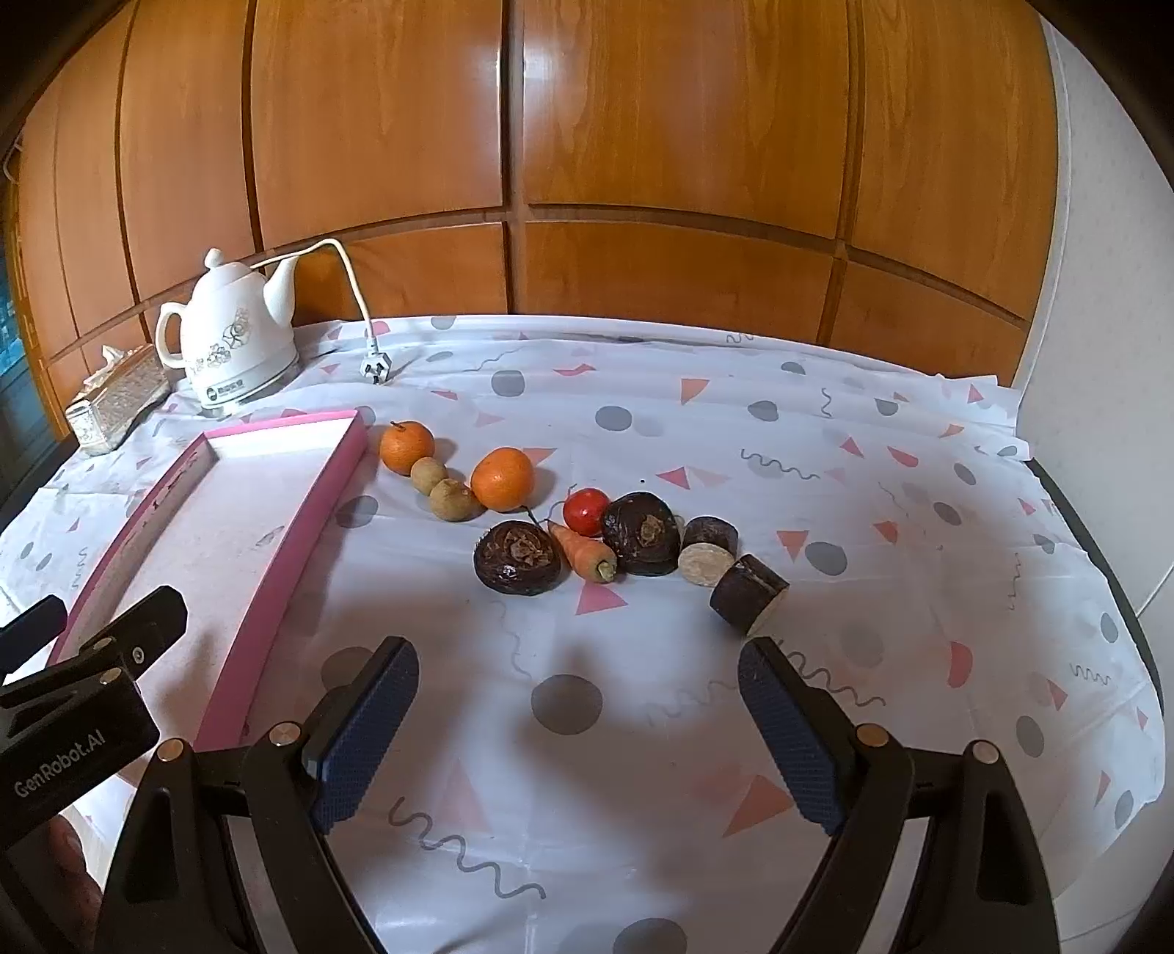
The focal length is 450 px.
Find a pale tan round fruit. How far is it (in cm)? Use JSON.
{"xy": [450, 498], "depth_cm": 26.2}
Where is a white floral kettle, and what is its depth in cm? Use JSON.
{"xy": [234, 323], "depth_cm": 35.7}
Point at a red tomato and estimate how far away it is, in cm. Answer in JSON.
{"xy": [585, 508], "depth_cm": 25.9}
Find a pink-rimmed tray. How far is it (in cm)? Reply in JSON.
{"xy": [230, 525], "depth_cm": 25.8}
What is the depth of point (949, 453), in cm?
35.7
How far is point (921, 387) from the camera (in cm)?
43.2
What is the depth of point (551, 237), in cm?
44.2
